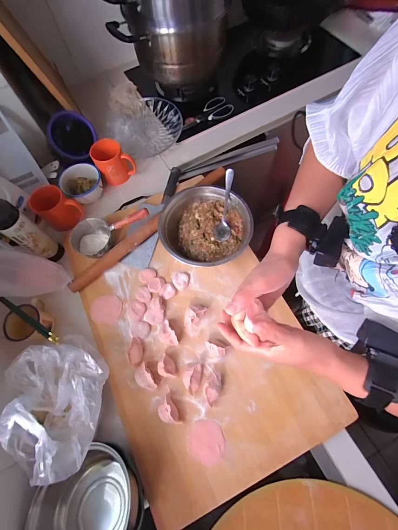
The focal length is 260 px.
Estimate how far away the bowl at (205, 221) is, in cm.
60.8
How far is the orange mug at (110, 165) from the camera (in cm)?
72.4
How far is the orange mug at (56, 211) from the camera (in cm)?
67.2
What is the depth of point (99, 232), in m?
0.586
